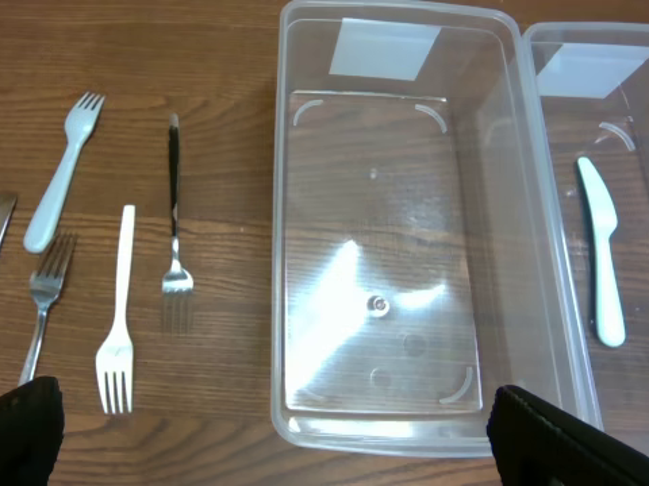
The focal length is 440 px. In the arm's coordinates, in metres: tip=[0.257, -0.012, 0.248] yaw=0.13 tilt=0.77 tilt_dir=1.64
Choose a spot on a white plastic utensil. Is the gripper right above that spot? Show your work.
White plastic utensil: pixel (603, 213)
Going straight down, the gripper lands at: (255, 391)
Offset right in the picture: about 0.307 m
Offset up in the picture: about 0.152 m
Picture right, in the arm's axes = (cos(yaw), sin(yaw)) = (cos(0.13), sin(0.13)) = (0.992, 0.130)
Picture up, in the arm's axes = (-sin(yaw), cos(yaw)) = (-0.130, 0.992)
Move = offset right * picture right + offset up * picture up = 0.307 * (0.992, 0.130) + 0.152 * (-0.130, 0.992) = (0.285, 0.191) m
Goal = tip + move = (0.257, -0.012) + (0.285, 0.191) = (0.542, 0.179) m
Distance to move = sqrt(0.285^2 + 0.191^2) = 0.343 m
Lined up (within 0.02 m)? 0.343 >= 0.02, so no
